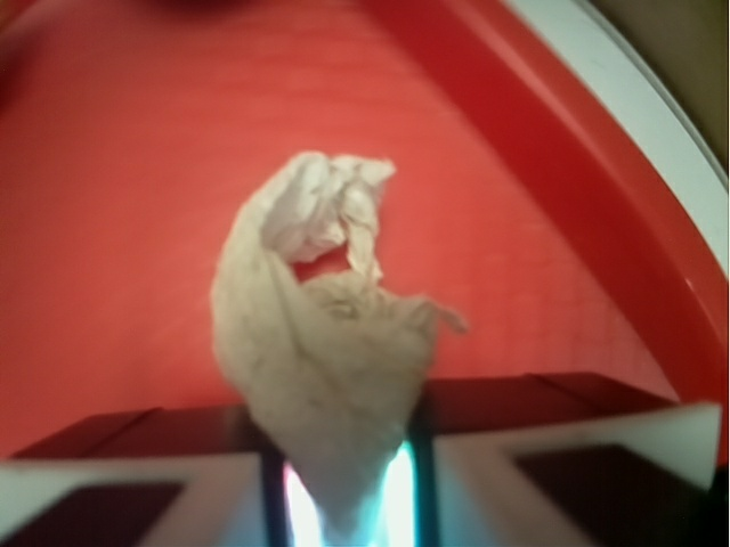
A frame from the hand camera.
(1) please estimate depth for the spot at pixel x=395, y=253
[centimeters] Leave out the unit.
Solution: 9.2
